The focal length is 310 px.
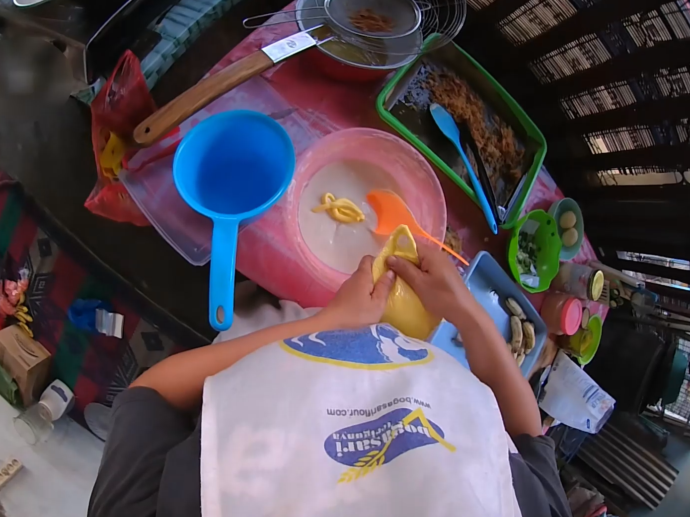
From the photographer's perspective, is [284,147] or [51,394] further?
[51,394]

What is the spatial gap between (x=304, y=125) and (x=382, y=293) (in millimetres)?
314

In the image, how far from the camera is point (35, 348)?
0.859 metres

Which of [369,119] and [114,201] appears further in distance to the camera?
[369,119]

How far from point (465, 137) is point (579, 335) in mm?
594

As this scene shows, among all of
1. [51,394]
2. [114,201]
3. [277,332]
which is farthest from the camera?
[51,394]

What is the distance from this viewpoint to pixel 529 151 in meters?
0.570

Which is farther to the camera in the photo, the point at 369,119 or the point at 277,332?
the point at 369,119

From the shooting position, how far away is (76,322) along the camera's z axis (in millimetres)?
943

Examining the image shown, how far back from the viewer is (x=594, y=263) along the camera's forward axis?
67.3cm

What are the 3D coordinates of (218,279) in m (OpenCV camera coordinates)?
(-0.133, 0.022, 0.302)

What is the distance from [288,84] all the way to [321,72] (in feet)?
0.208

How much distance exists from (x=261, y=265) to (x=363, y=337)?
252 millimetres

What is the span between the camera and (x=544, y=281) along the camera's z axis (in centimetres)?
53.9

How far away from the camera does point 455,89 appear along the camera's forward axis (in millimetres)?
524

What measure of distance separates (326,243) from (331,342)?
0.861ft

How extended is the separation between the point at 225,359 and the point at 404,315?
195 millimetres

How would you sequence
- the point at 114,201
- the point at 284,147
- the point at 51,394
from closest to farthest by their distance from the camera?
1. the point at 284,147
2. the point at 114,201
3. the point at 51,394

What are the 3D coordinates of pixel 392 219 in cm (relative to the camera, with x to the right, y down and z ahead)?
(7.8, -6.4, 49.4)

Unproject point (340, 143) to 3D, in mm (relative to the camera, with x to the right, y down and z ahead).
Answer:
(-3, -166, 420)

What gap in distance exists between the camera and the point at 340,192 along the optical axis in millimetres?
482

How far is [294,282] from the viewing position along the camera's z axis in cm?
46.0

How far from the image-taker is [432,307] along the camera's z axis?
321 mm
